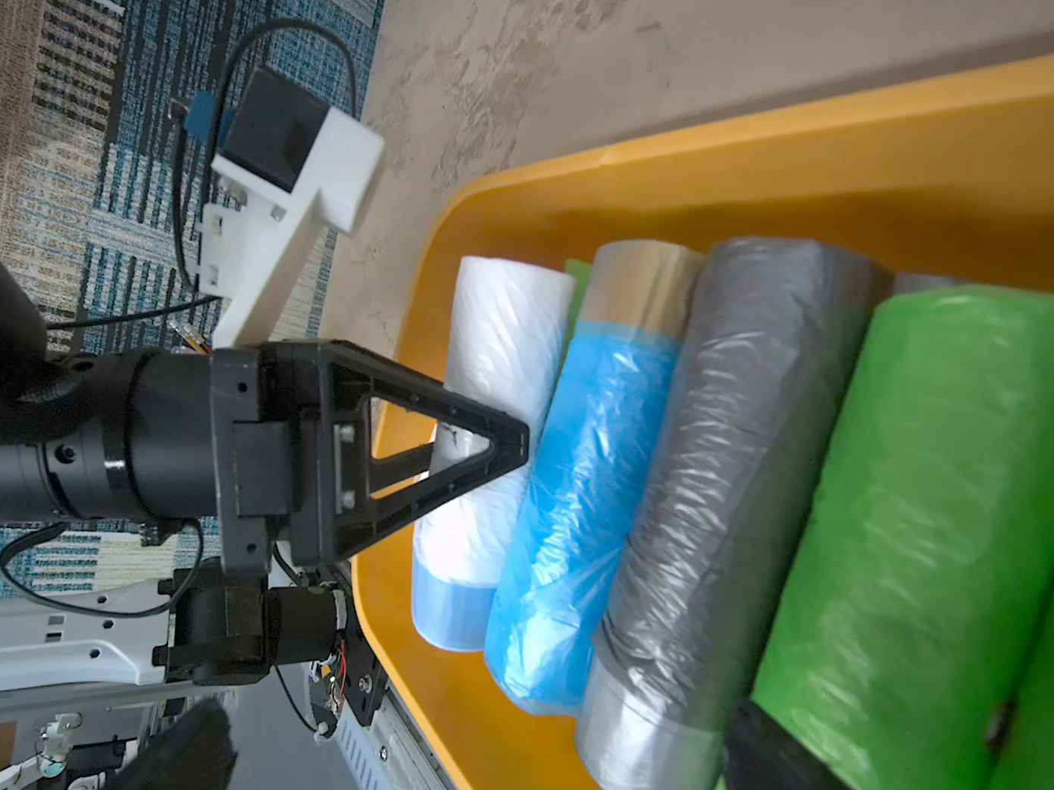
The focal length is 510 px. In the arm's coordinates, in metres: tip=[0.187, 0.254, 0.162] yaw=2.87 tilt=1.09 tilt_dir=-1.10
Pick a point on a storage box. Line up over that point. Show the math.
Storage box: at (1018, 175)
Spot straight below the gripper: (676, 683)
Offset right in the image ≈ 0.081 m
Offset up in the image ≈ 0.115 m
Image right, in the arm's axes = (cos(yaw), sin(yaw)) = (cos(2.87), sin(2.87)) = (-0.963, 0.268)
Image up, in the arm's axes = (-sin(yaw), cos(yaw)) = (-0.268, -0.963)
Move = offset right × image right + offset up × image up = 0.081 × (-0.963, 0.268) + 0.115 × (-0.268, -0.963) = (-0.109, -0.089) m
New position = tip + move = (0.187, 0.254) + (-0.109, -0.089) = (0.078, 0.165) m
Length of the move = √((-0.109)² + (-0.089)²) = 0.141 m
Lined up before moving (within 0.02 m)? 0.141 ≥ 0.02, so no
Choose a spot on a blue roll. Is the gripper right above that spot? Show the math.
Blue roll: at (612, 395)
Spot straight below the gripper: (676, 683)
Offset right in the image ≈ -0.016 m
Offset up in the image ≈ 0.080 m
Image right, in the arm's axes = (cos(yaw), sin(yaw)) = (cos(2.87), sin(2.87)) = (-0.963, 0.268)
Image up, in the arm's axes = (-sin(yaw), cos(yaw)) = (-0.268, -0.963)
Move = offset right × image right + offset up × image up = -0.016 × (-0.963, 0.268) + 0.080 × (-0.268, -0.963) = (-0.006, -0.081) m
New position = tip + move = (0.187, 0.254) + (-0.006, -0.081) = (0.181, 0.173) m
Length of the move = √((-0.006)² + (-0.081)²) = 0.081 m
Lined up (within 0.02 m)? 0.081 ≥ 0.02, so no
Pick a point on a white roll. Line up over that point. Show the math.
White roll: at (511, 297)
Spot straight below the gripper: (676, 683)
Offset right in the image ≈ -0.044 m
Offset up in the image ≈ 0.118 m
Image right, in the arm's axes = (cos(yaw), sin(yaw)) = (cos(2.87), sin(2.87)) = (-0.963, 0.268)
Image up, in the arm's axes = (-sin(yaw), cos(yaw)) = (-0.268, -0.963)
Move = offset right × image right + offset up × image up = -0.044 × (-0.963, 0.268) + 0.118 × (-0.268, -0.963) = (0.011, -0.125) m
New position = tip + move = (0.187, 0.254) + (0.011, -0.125) = (0.198, 0.129) m
Length of the move = √(0.011² + (-0.125)²) = 0.125 m
Lined up before moving (within 0.02 m)? 0.125 ≥ 0.02, so no
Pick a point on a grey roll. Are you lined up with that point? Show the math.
Grey roll: at (787, 297)
Spot straight below the gripper: (676, 683)
Offset right in the image ≈ 0.040 m
Offset up in the image ≈ 0.089 m
Image right, in the arm's axes = (cos(yaw), sin(yaw)) = (cos(2.87), sin(2.87)) = (-0.963, 0.268)
Image up, in the arm's axes = (-sin(yaw), cos(yaw)) = (-0.268, -0.963)
Move = offset right × image right + offset up × image up = 0.040 × (-0.963, 0.268) + 0.089 × (-0.268, -0.963) = (-0.062, -0.075) m
New position = tip + move = (0.187, 0.254) + (-0.062, -0.075) = (0.125, 0.179) m
Length of the move = √((-0.062)² + (-0.075)²) = 0.097 m
Lined up (within 0.02 m)? 0.097 ≥ 0.02, so no
